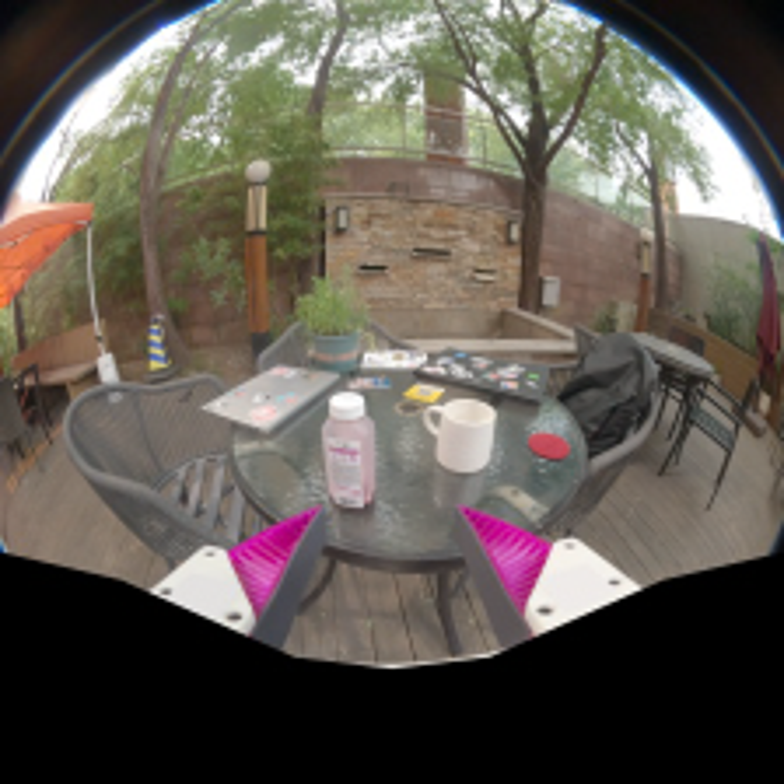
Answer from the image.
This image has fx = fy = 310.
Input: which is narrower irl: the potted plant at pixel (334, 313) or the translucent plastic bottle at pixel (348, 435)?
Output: translucent plastic bottle
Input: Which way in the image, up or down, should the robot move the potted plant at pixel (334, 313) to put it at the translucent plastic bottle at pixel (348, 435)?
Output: down
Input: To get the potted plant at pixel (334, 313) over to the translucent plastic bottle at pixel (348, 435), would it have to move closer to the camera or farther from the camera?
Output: closer
